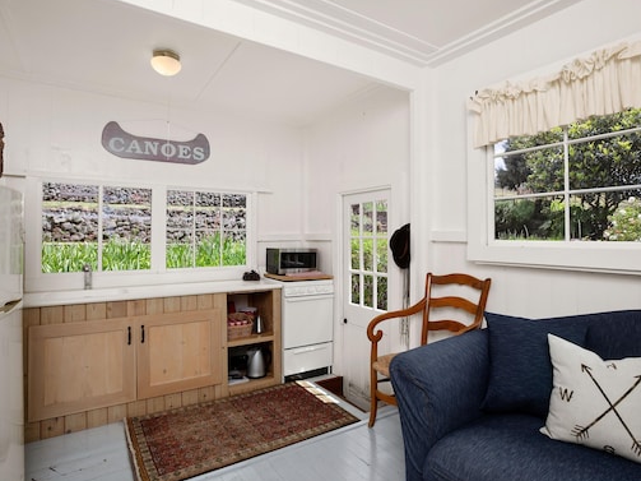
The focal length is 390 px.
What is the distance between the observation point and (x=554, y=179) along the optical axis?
85.7 inches

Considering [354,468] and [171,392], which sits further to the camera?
[171,392]

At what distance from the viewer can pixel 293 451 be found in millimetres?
2399

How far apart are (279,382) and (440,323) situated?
5.75ft

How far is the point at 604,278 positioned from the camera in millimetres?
1915

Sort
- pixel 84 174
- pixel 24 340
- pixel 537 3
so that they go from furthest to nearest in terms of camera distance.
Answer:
pixel 84 174 > pixel 24 340 > pixel 537 3

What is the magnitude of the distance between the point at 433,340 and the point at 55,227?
10.4ft

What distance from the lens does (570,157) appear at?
210 centimetres

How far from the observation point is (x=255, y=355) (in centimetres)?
370

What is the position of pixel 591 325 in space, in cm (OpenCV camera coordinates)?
(129, 40, 177)

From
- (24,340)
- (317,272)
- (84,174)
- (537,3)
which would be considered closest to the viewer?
(537,3)

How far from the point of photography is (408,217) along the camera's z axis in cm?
306

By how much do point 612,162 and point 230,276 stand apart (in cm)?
336

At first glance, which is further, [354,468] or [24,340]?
[24,340]

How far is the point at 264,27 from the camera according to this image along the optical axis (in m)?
2.21

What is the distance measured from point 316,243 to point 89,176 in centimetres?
218

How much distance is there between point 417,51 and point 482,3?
61cm

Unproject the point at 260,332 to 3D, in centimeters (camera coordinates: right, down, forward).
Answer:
(-57, 89, 384)

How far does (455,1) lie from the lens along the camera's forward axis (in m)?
2.15

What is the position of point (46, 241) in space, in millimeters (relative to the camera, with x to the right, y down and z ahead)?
(-2219, 11, 3359)

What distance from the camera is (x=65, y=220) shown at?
345 cm

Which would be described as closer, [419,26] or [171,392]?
[419,26]

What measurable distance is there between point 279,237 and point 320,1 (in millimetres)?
2641
